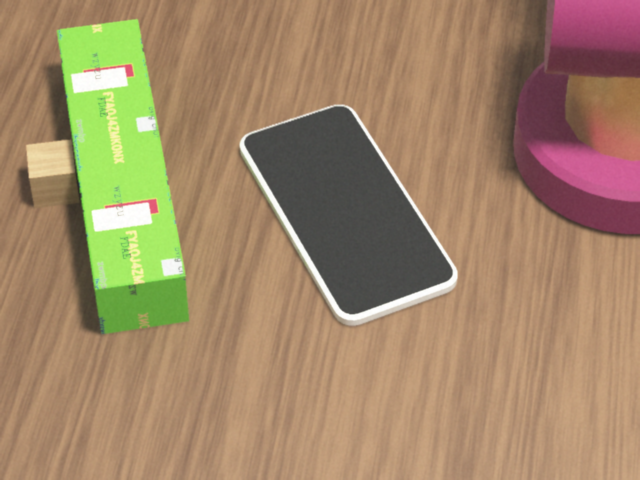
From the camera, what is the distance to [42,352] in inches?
39.55

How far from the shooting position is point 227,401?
3.229ft

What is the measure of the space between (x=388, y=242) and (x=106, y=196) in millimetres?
155

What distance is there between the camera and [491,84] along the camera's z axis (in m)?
1.131

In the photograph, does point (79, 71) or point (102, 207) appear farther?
point (79, 71)

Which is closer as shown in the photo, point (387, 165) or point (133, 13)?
point (387, 165)

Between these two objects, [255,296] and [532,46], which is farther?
[532,46]

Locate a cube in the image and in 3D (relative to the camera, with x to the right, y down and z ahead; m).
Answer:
(52, 173), at (-0.147, -0.037, 1.052)

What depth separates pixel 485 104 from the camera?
3.676 feet

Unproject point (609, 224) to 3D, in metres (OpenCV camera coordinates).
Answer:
(0.159, -0.009, 1.048)

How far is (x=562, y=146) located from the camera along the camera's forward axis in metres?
1.051

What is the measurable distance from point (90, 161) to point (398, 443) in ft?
0.757

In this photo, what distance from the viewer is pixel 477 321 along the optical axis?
1017 millimetres

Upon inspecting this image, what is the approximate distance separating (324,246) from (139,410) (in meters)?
0.140

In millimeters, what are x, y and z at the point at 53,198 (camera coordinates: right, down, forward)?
(-149, -23, 1065)

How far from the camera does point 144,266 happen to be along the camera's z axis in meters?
0.991

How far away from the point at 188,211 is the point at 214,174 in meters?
0.031

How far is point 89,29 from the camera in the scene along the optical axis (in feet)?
3.624
